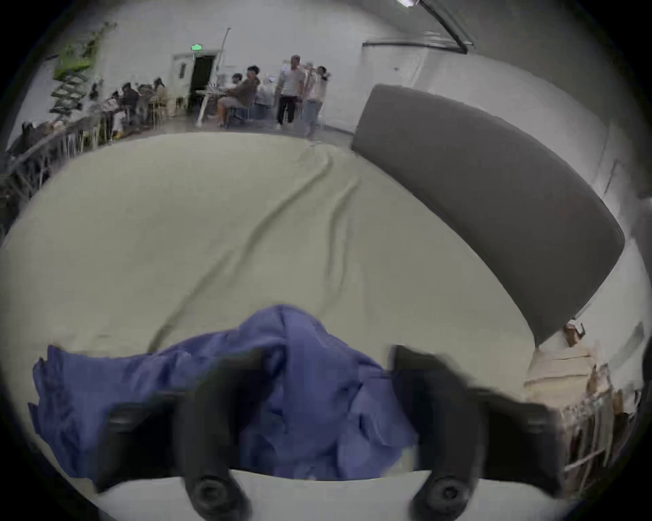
> Can you tell how far the spot at pixel x=169, y=263 is from the camera in centimetres? Digits only.
20.5
> Guess how far the spot at pixel x=447, y=231 is from the lens. Measure in centimetres. Digits only.
54.2
> Is the gap between the camera and the spot at pixel x=351, y=265 smaller than 14 centimeters? Return a boolean.
False
> Tell me if the spot at pixel x=355, y=340 is farther away than the spot at pixel x=490, y=231. Return a boolean.
False
> How far away does the spot at pixel x=206, y=154 sit from the point where this was shot in centimetres? Digits only.
48.7
> Tell me the distance from the viewpoint to the spot at pixel x=390, y=219. Measure in centimetres. Digits only.
45.9
> How far apart, point to point, are the spot at pixel x=206, y=154 and the spot at pixel x=355, y=340 in centimetres? Digits only.
67.0
